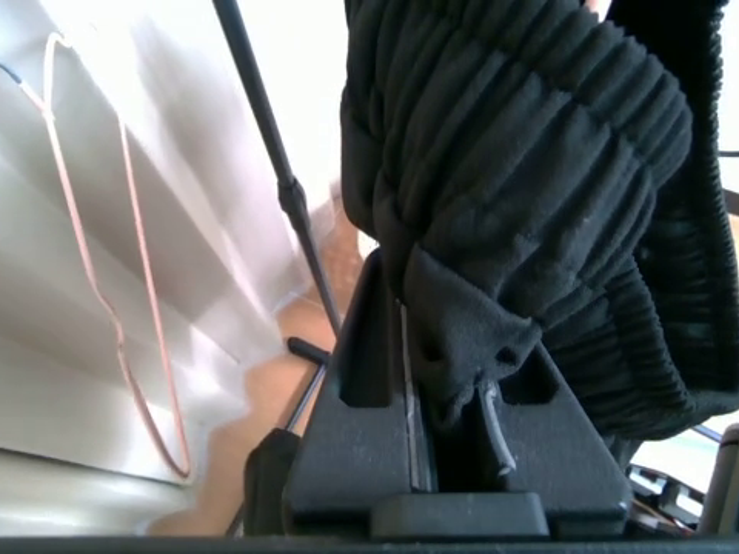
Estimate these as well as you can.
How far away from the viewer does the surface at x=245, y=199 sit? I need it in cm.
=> 111.8 cm
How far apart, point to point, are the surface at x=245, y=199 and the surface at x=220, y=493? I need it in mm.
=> 767 mm
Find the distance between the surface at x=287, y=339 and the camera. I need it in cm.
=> 149.5 cm
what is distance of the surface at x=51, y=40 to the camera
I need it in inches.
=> 22.4 in
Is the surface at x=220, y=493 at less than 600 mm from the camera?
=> no
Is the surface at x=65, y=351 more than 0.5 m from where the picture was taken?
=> yes
